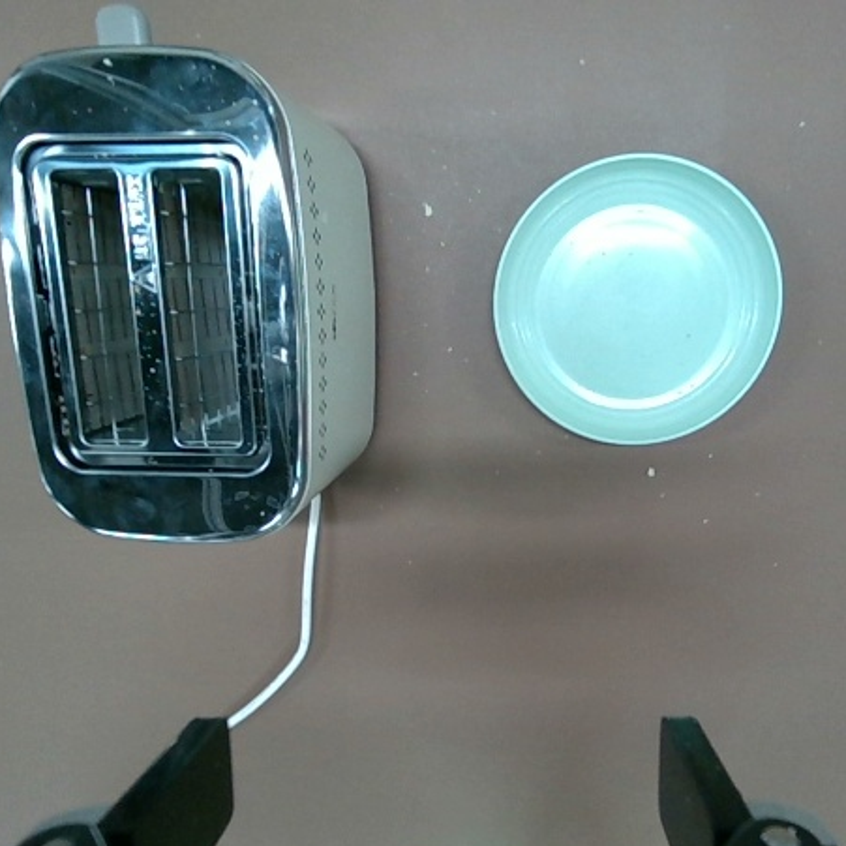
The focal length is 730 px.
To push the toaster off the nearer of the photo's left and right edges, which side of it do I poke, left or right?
right

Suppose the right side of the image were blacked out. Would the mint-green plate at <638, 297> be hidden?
yes

